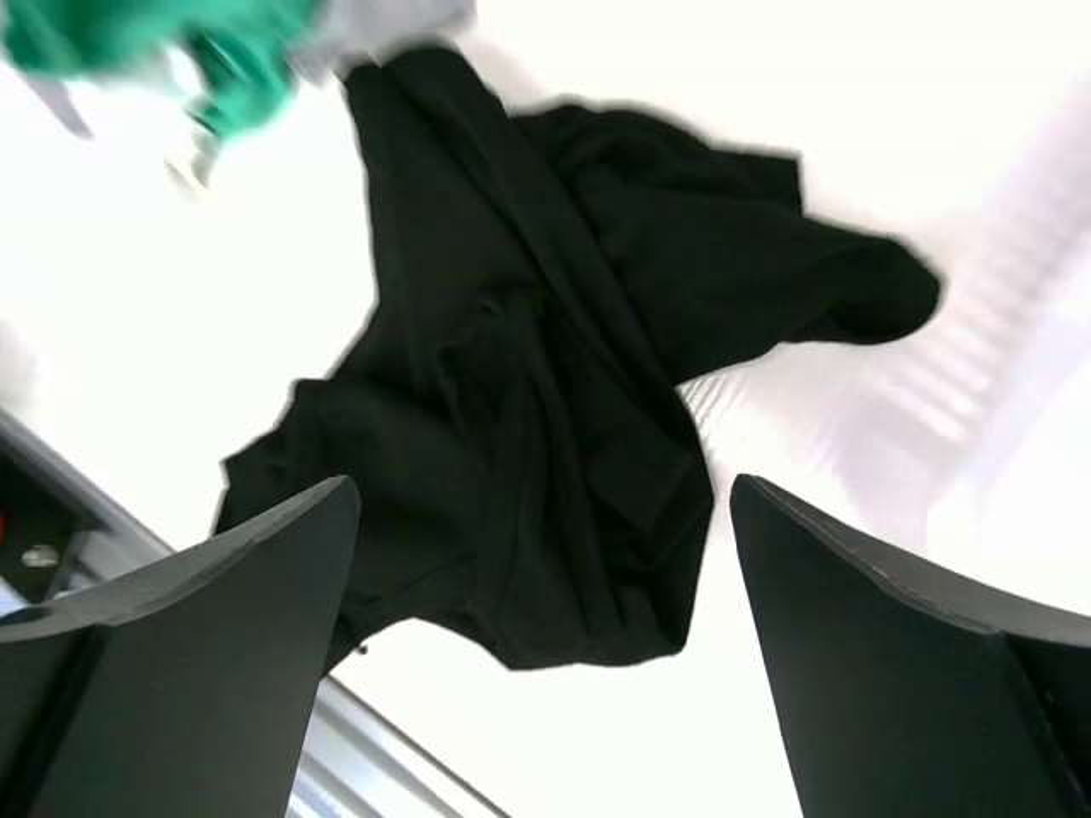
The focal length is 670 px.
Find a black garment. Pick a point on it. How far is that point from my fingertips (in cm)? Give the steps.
Where the fingertips would meet: at (541, 496), depth ≈ 14.9 cm
Black garment: at (577, 259), depth ≈ 25.8 cm
Forward = object depth - fingertip depth = 25.8 - 14.9 = 10.9 cm
Right of the fingertips ≈ 1.3 cm
Down from the fingertips ≈ -7.9 cm
Straight-line distance = √(forward² + right² + down²) = √(10.9² + 1.3² + (-7.9)²) = 13.5 cm
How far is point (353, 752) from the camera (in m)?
0.339
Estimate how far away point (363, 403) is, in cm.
28.8
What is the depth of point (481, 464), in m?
0.266
